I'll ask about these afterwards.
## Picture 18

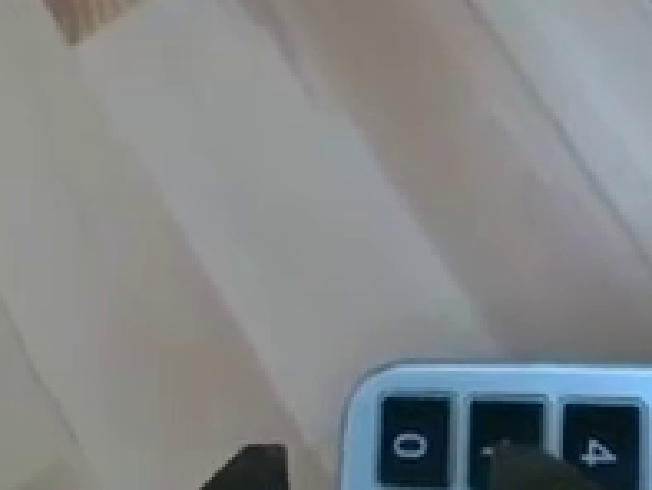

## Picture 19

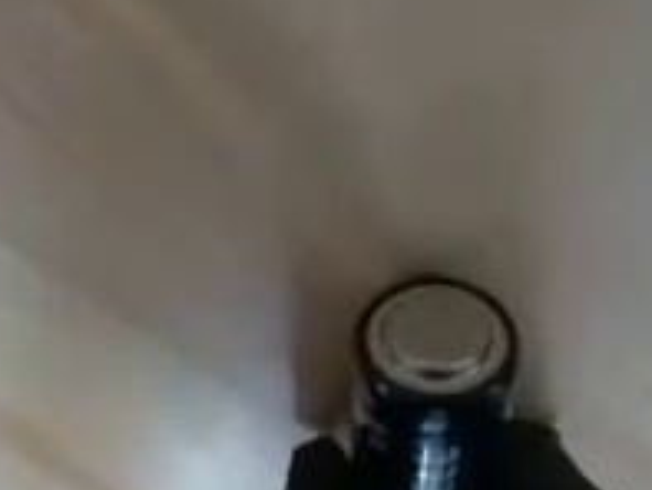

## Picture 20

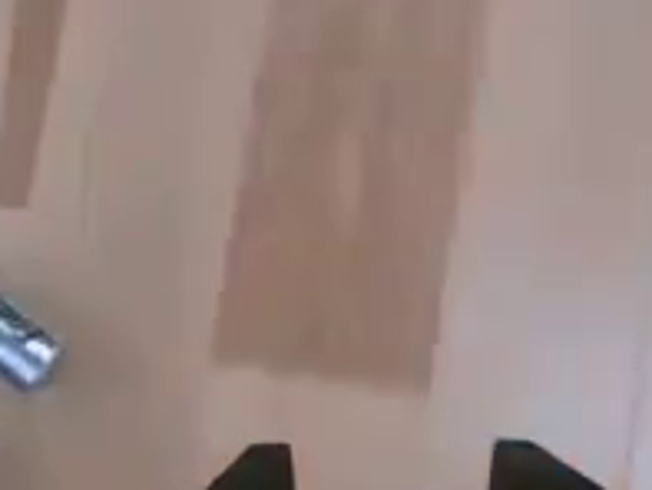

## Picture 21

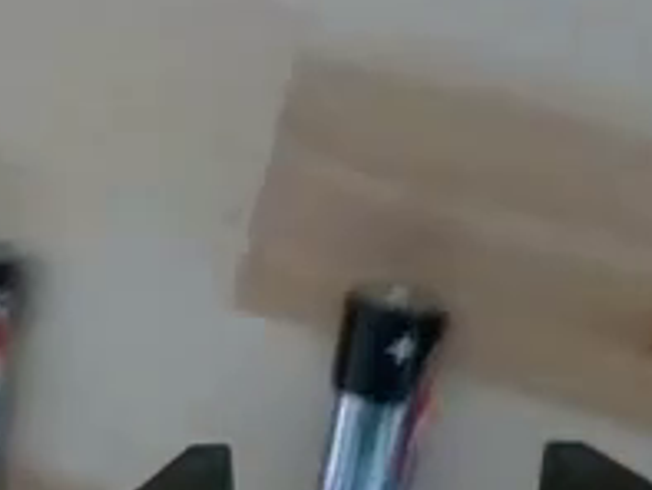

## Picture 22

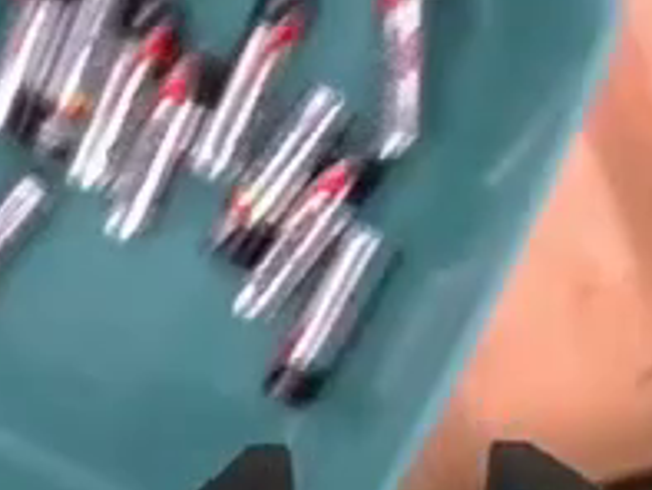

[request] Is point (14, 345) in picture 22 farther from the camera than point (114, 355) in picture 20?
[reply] Yes
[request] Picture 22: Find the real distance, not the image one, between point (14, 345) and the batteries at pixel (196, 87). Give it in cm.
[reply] Around 9.1cm
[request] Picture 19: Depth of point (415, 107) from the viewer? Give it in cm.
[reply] Around 7.3cm
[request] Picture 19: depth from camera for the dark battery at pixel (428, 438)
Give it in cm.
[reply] Around 8.7cm
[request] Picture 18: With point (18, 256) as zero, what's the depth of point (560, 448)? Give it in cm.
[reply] Around -4.2cm
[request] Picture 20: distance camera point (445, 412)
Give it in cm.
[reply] Around 22.4cm
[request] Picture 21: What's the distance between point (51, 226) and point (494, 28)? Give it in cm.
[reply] Around 6.8cm
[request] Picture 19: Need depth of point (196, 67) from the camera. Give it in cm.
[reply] Around 7.0cm
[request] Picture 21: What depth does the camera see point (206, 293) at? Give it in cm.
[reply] Around 15.4cm
